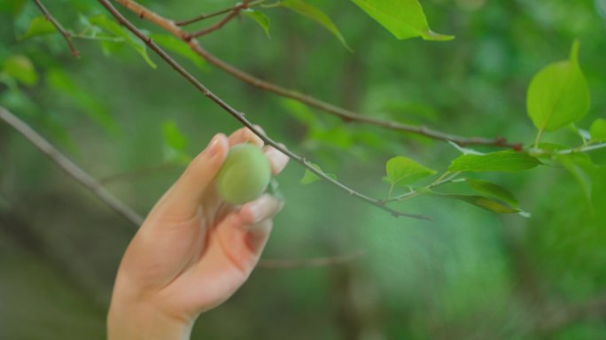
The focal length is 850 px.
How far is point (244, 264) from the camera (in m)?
0.614
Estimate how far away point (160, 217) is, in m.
0.549
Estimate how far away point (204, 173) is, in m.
0.522
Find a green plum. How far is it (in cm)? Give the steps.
Pixel: (244, 174)
Opposite edges: (229, 202), (256, 146)
Apparent size = √((256 - 229)² + (202 - 146)²) = 62 px
True size ≈ 3.7 cm
Depth = focal length · true size / apparent size = 850 · 3.7 / 62 = 50.7 cm
